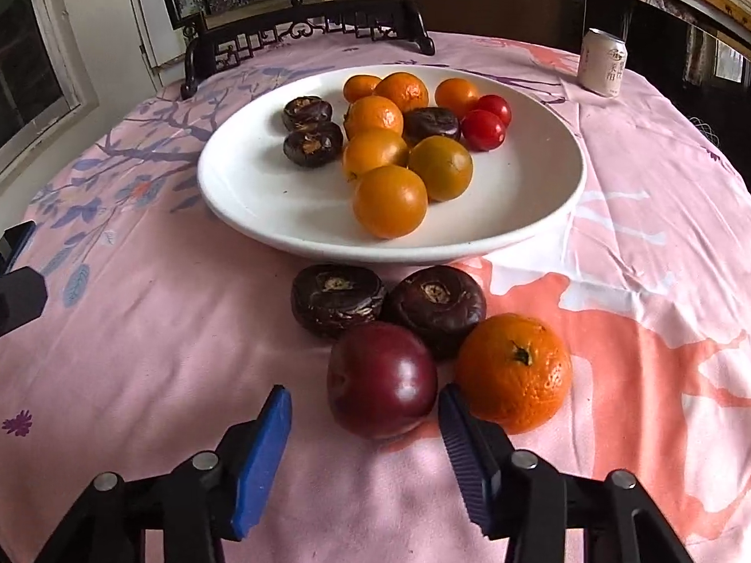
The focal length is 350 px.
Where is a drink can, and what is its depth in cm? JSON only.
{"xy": [605, 70], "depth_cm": 29.8}
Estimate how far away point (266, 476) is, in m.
0.086
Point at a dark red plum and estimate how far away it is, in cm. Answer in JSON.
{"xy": [382, 380], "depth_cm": 10.7}
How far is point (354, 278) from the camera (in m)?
0.148
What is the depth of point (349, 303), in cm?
14.0
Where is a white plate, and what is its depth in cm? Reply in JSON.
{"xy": [267, 198], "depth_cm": 20.7}
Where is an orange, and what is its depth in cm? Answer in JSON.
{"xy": [514, 370], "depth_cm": 10.2}
